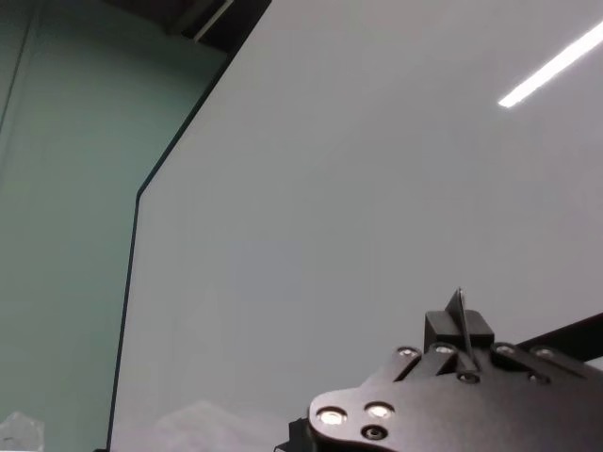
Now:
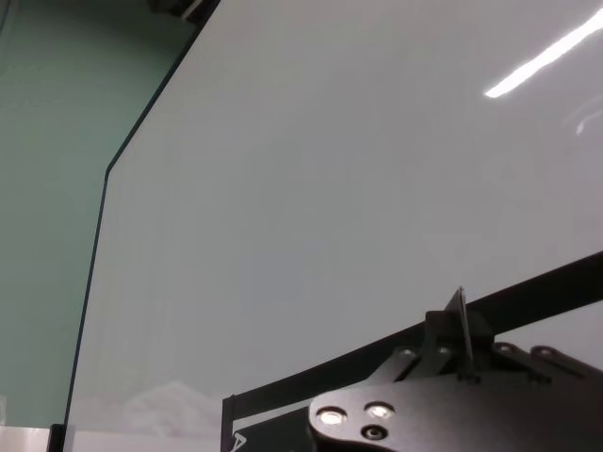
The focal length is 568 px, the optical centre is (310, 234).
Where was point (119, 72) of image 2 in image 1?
[135, 96]
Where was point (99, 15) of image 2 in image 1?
[114, 40]
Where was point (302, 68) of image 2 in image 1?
[352, 94]
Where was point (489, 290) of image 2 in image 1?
[583, 316]
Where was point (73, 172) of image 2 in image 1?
[94, 196]
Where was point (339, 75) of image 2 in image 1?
[394, 101]
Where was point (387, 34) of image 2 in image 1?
[446, 60]
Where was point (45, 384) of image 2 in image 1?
[73, 408]
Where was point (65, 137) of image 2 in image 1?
[85, 161]
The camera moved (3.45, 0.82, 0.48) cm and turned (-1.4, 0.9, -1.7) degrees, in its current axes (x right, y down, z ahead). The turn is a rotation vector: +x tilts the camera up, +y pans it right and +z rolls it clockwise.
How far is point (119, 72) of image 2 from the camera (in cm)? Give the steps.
Match in image 1: (135, 96)
Lens distortion: small
Without the rotation = (135, 96) rotated by (1.4, -0.9, 1.7) degrees = (128, 75)
Disparity in x = 128 − 119 = 9 px, too small to triangulate
Depth by eye ≈ 205.2 cm
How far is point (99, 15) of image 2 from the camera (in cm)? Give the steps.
Match in image 1: (114, 40)
Lens distortion: small
Without the rotation = (114, 40) rotated by (1.4, -0.9, 1.7) degrees = (108, 17)
Disparity in x = 108 − 99 = 9 px, too small to triangulate
Depth by eye ≈ 212.3 cm
